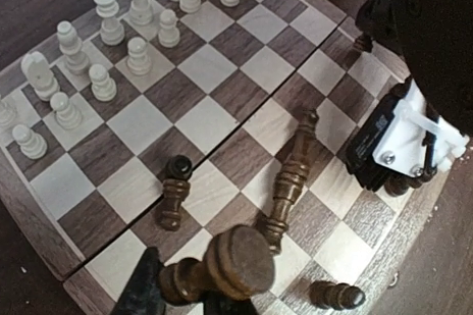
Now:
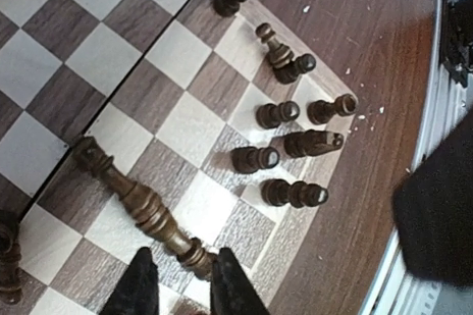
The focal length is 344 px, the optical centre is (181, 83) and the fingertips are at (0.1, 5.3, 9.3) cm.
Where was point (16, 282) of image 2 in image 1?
[180, 214]
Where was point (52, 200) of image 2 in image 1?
[221, 159]
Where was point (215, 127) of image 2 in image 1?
[348, 126]
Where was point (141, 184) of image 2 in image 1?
[291, 154]
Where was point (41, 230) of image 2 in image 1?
[208, 181]
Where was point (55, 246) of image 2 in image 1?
[217, 194]
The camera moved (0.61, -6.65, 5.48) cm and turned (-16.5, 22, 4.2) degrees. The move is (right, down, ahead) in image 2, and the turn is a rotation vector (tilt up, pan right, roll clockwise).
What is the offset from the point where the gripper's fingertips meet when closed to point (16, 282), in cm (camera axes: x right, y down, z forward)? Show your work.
Match in image 1: (180, 214)
Lens distortion: too large to triangulate
Depth ≈ 12.1 cm
Right of the camera ≈ -7.2 cm
Down from the camera ≈ 8.7 cm
From the fingertips = (right, down, depth) − fingertips = (-7.2, 8.7, 12.1) − (0.1, 5.3, 9.3) = (-7.3, 3.4, 2.8) cm
Between the fingers? no
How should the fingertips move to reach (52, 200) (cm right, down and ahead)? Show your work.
Match in image 1: (221, 159)
Lens distortion: large, but it has little effect on this depth
Corrected for the turn = (221, 159) rotated by (16.5, -22, -4.2) degrees = (88, 60)
Disparity in y = 60 − 200 = -140 px
Pixels from centre = 60 − 83 = -23 px
Depth = (focal length × move down − pixels from centre × move ahead) / disparity = (344 × (-6.65) − (-23) × 5.48) / (-140) = (-2287.6 − (-126.04)) / (-140) = -2161.56 / (-140) = 15.4 cm
Right of the camera ≈ -6.3 cm
Down from the camera ≈ 5.7 cm
From the fingertips = (right, down, depth) − fingertips = (-6.3, 5.7, 15.4) − (0.1, 5.3, 9.3) = (-6.4, 0.4, 6.1) cm
Between the fingers? no
